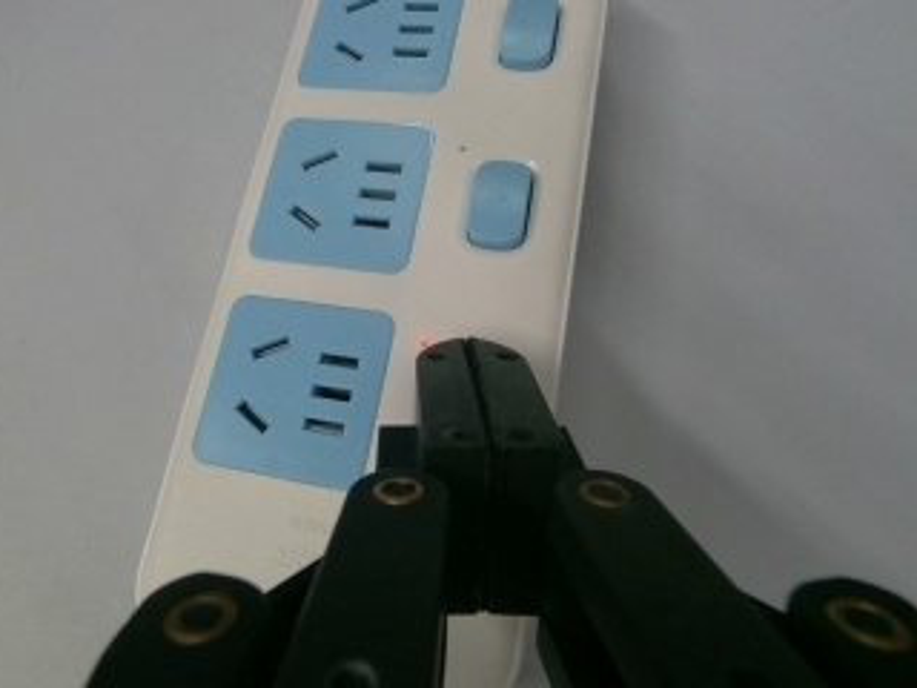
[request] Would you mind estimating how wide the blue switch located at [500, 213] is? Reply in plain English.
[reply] roughly 0.4 inches
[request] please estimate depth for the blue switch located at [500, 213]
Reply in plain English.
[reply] The depth is 4.7 inches.
